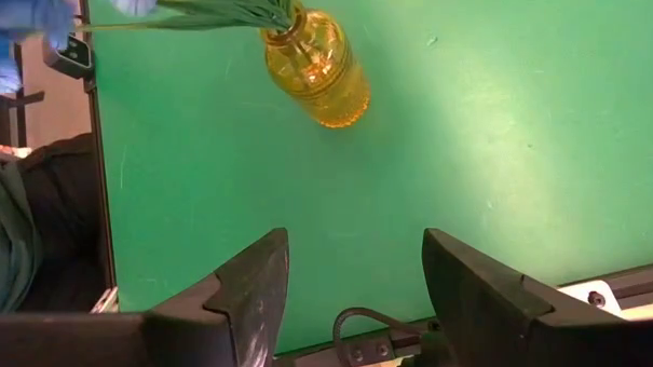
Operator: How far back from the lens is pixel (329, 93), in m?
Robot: 0.253 m.
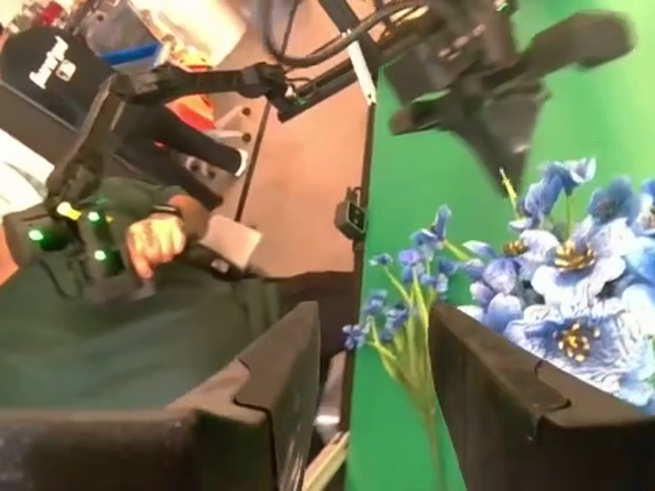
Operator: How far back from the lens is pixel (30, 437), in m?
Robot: 0.035 m.
